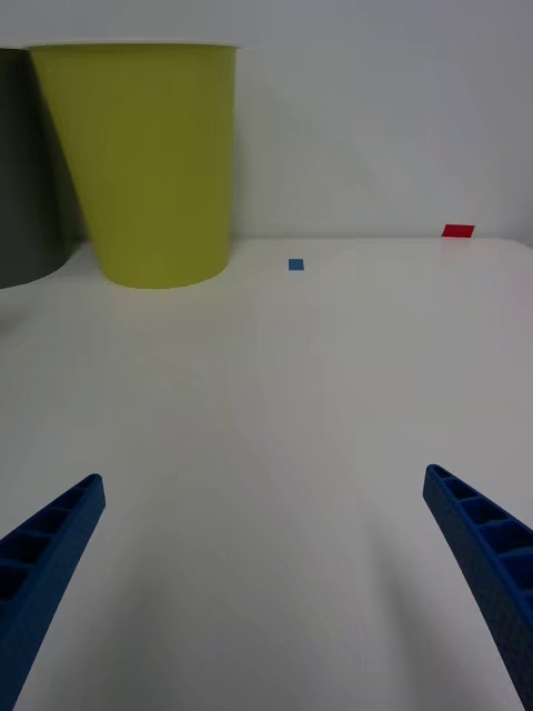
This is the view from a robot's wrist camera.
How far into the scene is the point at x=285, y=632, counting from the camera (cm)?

About 18.9 centimetres

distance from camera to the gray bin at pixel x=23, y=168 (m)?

About 0.478 metres

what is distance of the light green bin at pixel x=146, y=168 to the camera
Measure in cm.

About 41.1 centimetres

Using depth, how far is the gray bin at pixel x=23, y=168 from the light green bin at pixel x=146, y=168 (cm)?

About 17.1 centimetres

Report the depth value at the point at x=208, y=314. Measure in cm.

About 43.8 centimetres

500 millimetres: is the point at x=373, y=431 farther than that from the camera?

No

